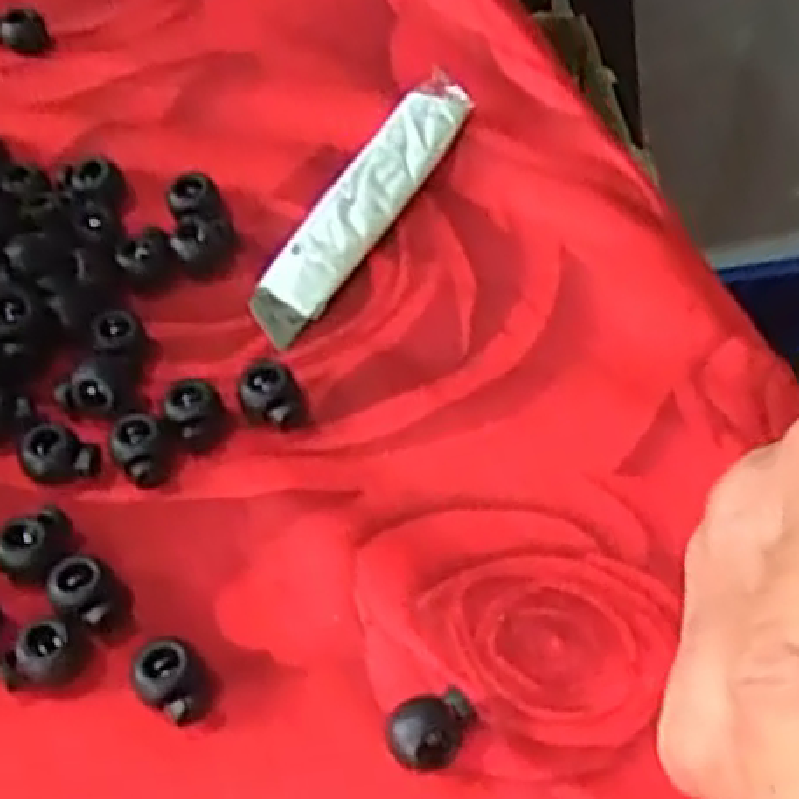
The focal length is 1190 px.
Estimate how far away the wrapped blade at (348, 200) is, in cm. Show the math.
Edges: (459, 86), (262, 332)
Actual size: about 9.2 cm
Size in pixels = sqrt((459 - 262)^2 + (332 - 86)^2) = 315 px
Depth = focal length * actual size / size in pixels = 1190 * 9.2 / 315 = 34.8 cm
